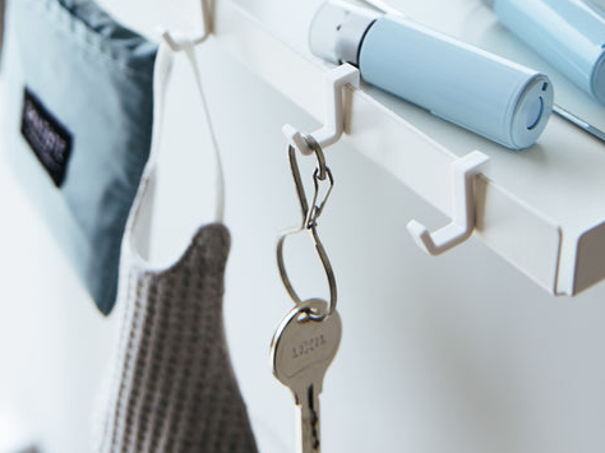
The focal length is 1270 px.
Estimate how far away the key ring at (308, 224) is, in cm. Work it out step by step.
Opposite edges: (293, 145), (297, 306)
Physical size ≈ 6.5 cm
Size in pixels = √((297 − 293)² + (306 − 145)²) = 161 px
Distance from the camera = focal length × physical size / size in pixels = 1270 × 6.5 / 161 = 51.3 cm
